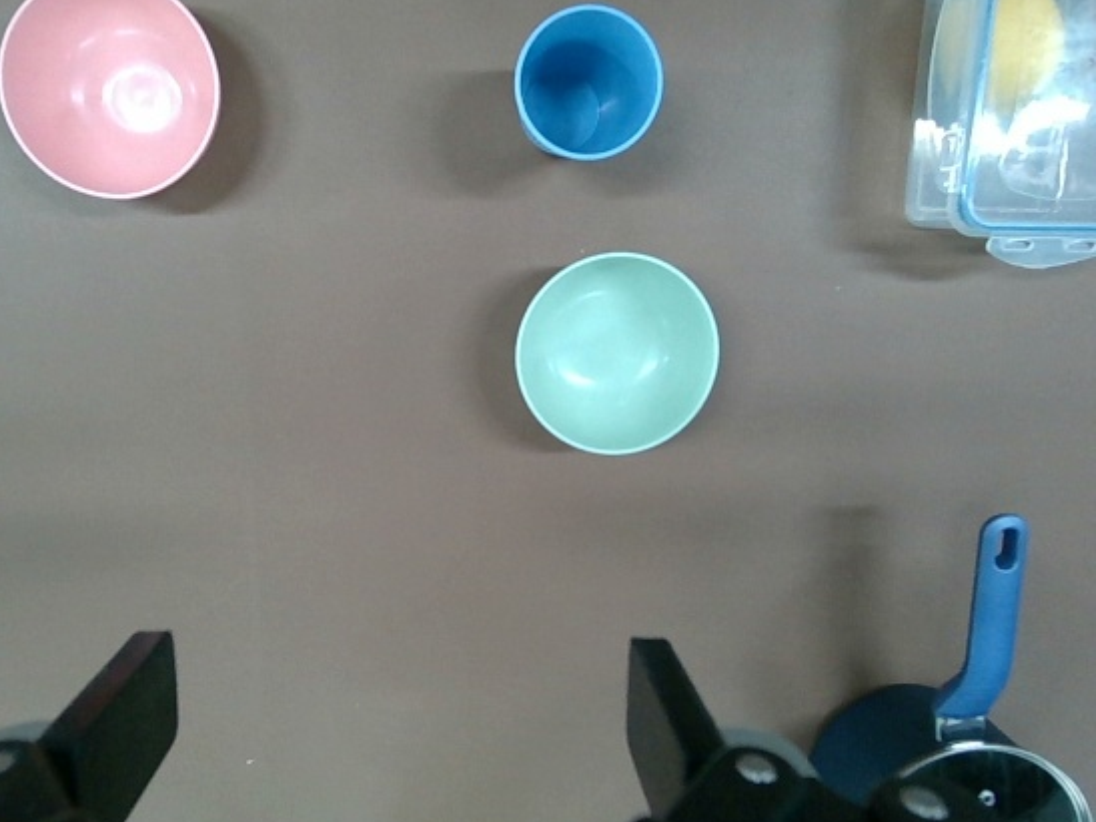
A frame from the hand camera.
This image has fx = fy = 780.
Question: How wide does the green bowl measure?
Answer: 13.6 cm

